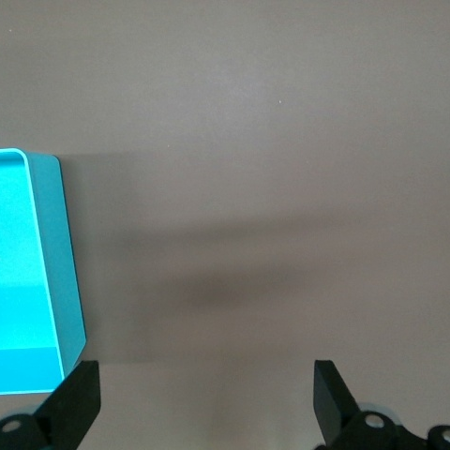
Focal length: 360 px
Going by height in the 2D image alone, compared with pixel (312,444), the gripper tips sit higher.
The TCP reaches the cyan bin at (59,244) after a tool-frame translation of 226 mm to the left, 12 mm up and 336 mm forward.
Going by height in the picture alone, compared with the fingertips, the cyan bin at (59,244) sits higher.
